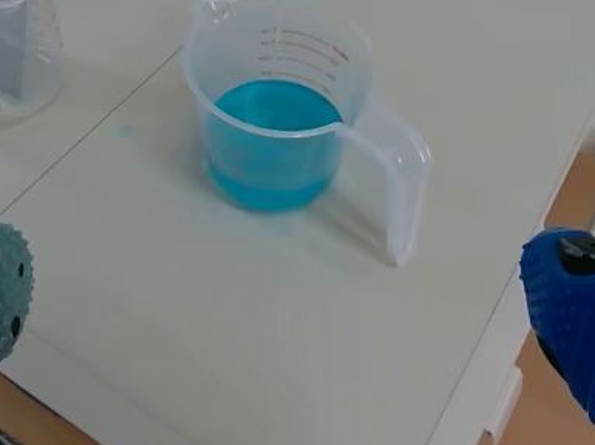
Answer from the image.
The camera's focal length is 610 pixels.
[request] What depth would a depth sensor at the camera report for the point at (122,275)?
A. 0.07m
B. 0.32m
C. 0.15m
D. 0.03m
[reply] B.
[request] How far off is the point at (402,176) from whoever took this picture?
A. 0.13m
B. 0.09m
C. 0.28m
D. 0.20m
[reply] C.
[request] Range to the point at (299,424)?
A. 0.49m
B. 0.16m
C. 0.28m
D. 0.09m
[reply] C.
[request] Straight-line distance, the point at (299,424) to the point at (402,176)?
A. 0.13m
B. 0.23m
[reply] A.
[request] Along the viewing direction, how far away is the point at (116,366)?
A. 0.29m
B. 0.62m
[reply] A.
